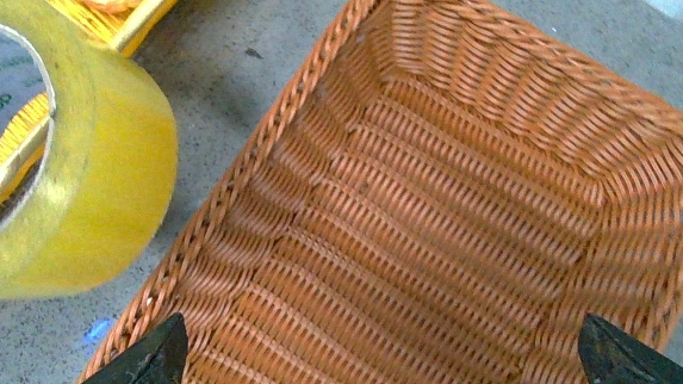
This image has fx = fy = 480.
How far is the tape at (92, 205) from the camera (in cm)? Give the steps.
True span ≈ 9.2 cm
Edge pixels: (65, 19), (65, 293)
Apparent span = 293 - 19 = 274 px
Distance from the camera = focal length × true span / apparent span = 480 × 9.2 / 274 = 16.1 cm
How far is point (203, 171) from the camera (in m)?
0.321
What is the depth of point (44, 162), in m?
0.145
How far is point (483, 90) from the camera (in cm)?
30.1
